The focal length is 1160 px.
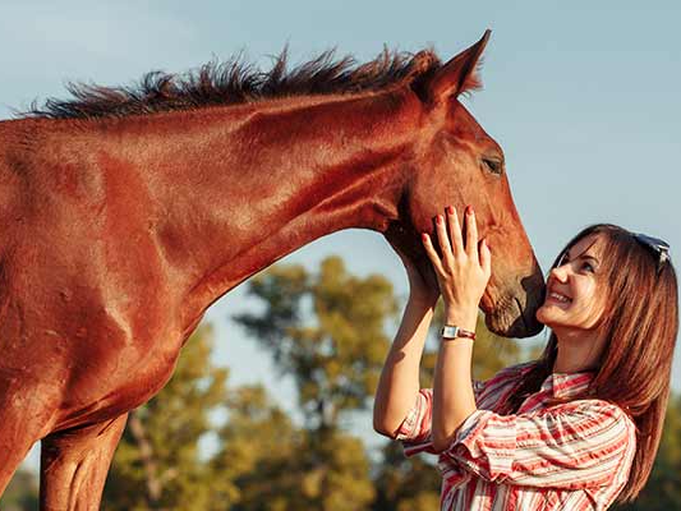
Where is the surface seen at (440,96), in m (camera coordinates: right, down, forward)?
(0.51, -0.81, 5.93)

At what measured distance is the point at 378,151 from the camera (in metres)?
5.79

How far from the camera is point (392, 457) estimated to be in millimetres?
47720

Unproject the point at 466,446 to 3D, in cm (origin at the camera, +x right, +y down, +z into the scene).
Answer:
(51, 77, 471)

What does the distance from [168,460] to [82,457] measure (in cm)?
2999

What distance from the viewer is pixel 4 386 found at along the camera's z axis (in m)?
4.89

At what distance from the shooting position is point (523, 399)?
5482mm

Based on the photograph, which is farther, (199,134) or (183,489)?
(183,489)

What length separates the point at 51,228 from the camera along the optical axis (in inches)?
200

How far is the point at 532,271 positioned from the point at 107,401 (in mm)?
2177

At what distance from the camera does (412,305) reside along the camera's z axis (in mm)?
5807

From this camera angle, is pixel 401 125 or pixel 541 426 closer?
pixel 541 426

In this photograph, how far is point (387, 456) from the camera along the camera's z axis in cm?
4788

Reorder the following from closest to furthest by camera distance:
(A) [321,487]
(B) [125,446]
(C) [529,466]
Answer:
(C) [529,466], (B) [125,446], (A) [321,487]

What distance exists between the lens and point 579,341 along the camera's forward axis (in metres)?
5.20

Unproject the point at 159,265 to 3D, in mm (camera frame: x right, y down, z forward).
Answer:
(-825, 44, 5312)

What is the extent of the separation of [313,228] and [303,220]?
0.23 ft

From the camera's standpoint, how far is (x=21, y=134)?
5.43 meters

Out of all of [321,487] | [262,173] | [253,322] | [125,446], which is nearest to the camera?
[262,173]

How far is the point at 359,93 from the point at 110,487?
30993mm

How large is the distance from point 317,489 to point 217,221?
4175 cm

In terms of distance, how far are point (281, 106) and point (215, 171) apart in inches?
20.8

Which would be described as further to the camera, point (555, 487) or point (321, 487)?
point (321, 487)
